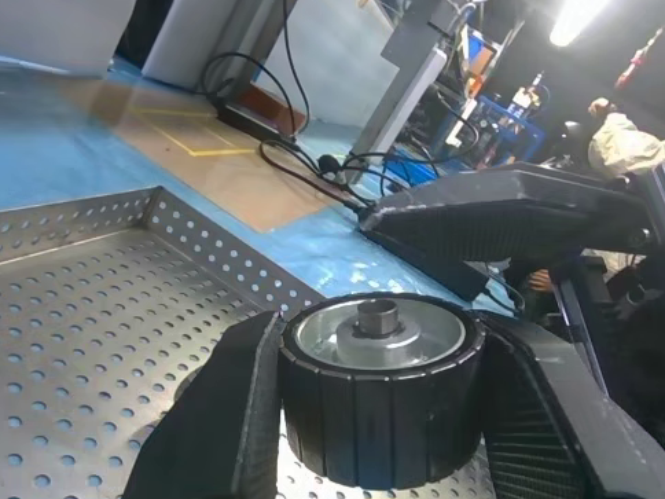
How far does the camera sit from the point at (553, 220), in centimetres? Tell me briefly.
Answer: It's 12.4 centimeters away.
distance from camera to the point at (51, 76), in centimetres? Tell me briefly.
Answer: That's 63.9 centimeters.
Next, the distance between the roller at pixel (381, 385) and the point at (253, 160). Measure in centimetres. Tell me briefly.
Answer: Best guess: 75.2 centimeters.
I'm trying to figure out if the point at (585, 309) or the roller at pixel (381, 385) is closer to the camera. Which? Tell me briefly.
Answer: the roller at pixel (381, 385)
How much farther away does the point at (253, 160) sit than the point at (150, 128), in centimetres? Tell me briefly.
Answer: Close to 14.9 centimeters.
